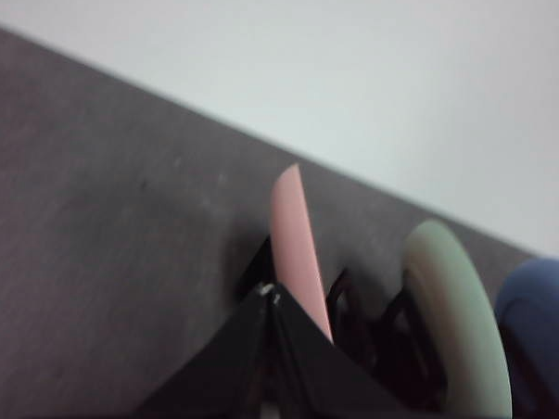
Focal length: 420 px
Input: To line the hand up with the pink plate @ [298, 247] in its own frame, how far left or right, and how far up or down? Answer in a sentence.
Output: The alignment correction needed for the pink plate @ [298, 247] in the tool frame is 1.8 cm to the right and 5.2 cm down.
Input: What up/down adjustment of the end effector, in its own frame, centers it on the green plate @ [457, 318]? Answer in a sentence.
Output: In the wrist view, the vertical jog that puts the tool tip in line with the green plate @ [457, 318] is 12.4 cm down.
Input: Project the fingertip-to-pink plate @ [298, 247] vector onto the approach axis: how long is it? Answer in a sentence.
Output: Along the gripper's pointing direction, the pink plate @ [298, 247] lies ahead of the fingertips by 13.4 cm.
